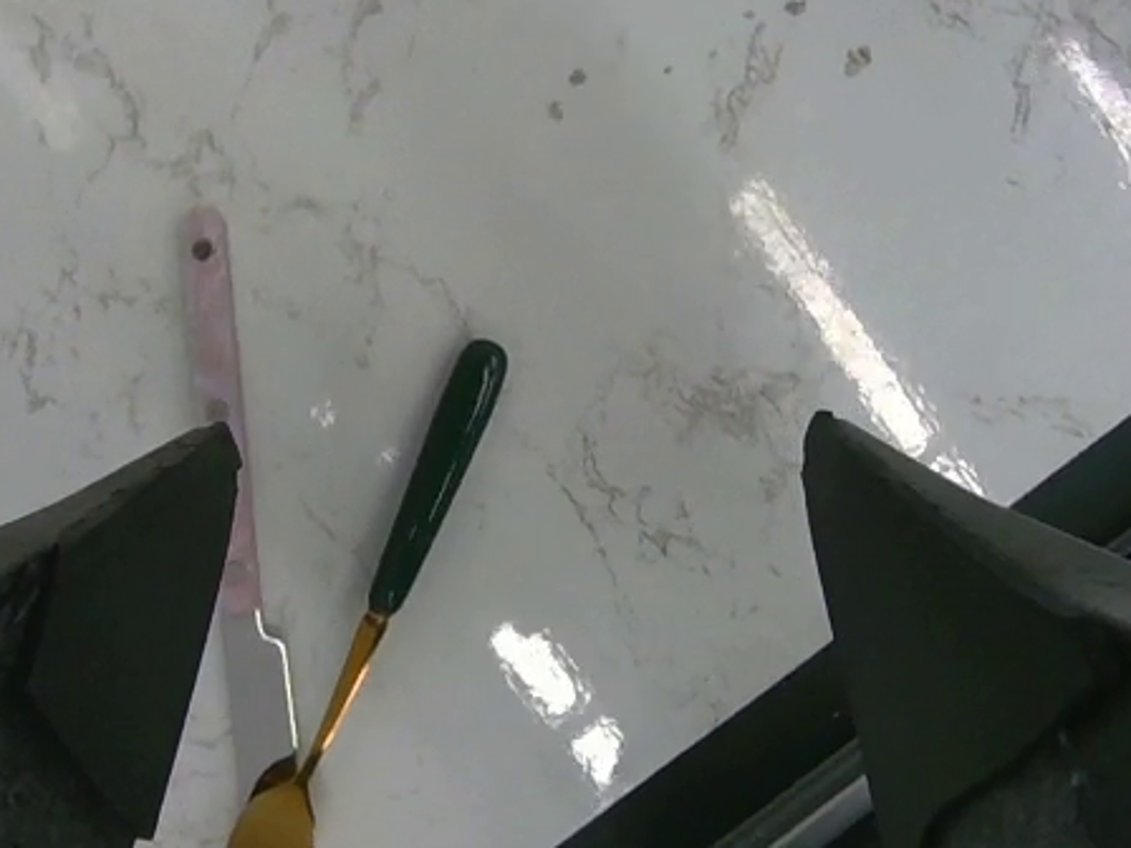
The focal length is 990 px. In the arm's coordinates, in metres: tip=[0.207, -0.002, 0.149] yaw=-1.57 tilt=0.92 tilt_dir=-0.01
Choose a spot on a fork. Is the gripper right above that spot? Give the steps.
Fork: at (273, 836)
Spot straight below the gripper: (512, 406)
Gap right in the picture ≈ -0.067 m
Gap up in the picture ≈ -0.120 m
Picture right, in the arm's axes = (cos(yaw), sin(yaw)) = (cos(-1.57), sin(-1.57)) = (0.001, -1.000)
Picture up, in the arm's axes = (-sin(yaw), cos(yaw)) = (1.000, 0.001)
Move = gap right × picture right + gap up × picture up = -0.067 × (0.001, -1.000) + (-0.120) × (1.000, 0.001) = (-0.120, 0.067) m
New position = tip + move = (0.207, -0.002) + (-0.120, 0.067) = (0.087, 0.065) m
Distance to move = √((-0.120)² + 0.067²) = 0.137 m
Lined up (within 0.02 m)? 0.137 ≥ 0.02, so no
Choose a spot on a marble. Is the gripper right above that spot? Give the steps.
Marble: at (768, 74)
Spot straight below the gripper: (512, 406)
Gap right in the picture ≈ 0.078 m
Gap up in the picture ≈ 0.101 m
Picture right, in the arm's axes = (cos(yaw), sin(yaw)) = (cos(-1.57), sin(-1.57)) = (0.001, -1.000)
Picture up, in the arm's axes = (-sin(yaw), cos(yaw)) = (1.000, 0.001)
Move = gap right × picture right + gap up × picture up = 0.078 × (0.001, -1.000) + 0.101 × (1.000, 0.001) = (0.101, -0.078) m
New position = tip + move = (0.207, -0.002) + (0.101, -0.078) = (0.308, -0.080) m
Distance to move = √(0.101² + (-0.078)²) = 0.128 m
Lined up (within 0.02 m)? 0.128 ≥ 0.02, so no
